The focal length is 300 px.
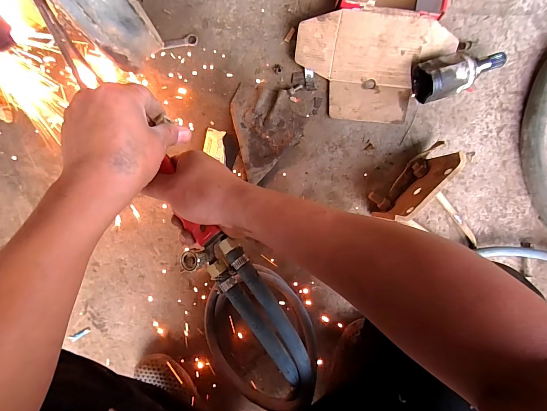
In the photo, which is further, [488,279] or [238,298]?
[238,298]

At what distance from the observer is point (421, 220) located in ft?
1.977

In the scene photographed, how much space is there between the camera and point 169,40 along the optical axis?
0.589 meters

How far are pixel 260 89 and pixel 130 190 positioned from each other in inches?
16.35

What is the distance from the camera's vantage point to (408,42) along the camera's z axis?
21.96 inches

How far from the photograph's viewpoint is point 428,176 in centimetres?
55.7

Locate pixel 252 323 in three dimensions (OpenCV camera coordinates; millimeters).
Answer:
(-21, 122, 310)

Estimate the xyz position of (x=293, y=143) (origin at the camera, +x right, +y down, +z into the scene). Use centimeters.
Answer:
(4.1, -12.5, 60.9)

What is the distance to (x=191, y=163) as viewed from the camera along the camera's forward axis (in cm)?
30.0

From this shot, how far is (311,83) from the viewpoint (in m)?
0.602

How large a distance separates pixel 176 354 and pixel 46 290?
0.454m

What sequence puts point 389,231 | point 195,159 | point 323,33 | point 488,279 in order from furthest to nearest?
point 323,33, point 195,159, point 389,231, point 488,279

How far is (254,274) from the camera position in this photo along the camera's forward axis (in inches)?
12.23

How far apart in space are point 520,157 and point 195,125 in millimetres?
647

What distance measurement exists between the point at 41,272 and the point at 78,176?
0.075 metres

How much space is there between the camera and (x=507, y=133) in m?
0.595

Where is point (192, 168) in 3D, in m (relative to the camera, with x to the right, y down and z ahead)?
(-0.079, -0.036, 0.295)

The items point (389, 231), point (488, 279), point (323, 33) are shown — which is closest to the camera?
point (488, 279)

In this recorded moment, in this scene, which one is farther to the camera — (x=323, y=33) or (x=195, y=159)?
(x=323, y=33)

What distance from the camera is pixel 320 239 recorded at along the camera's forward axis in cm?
24.4

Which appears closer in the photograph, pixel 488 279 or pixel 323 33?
pixel 488 279

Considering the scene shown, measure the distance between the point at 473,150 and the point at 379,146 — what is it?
0.185m

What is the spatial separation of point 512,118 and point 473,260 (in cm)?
55.6
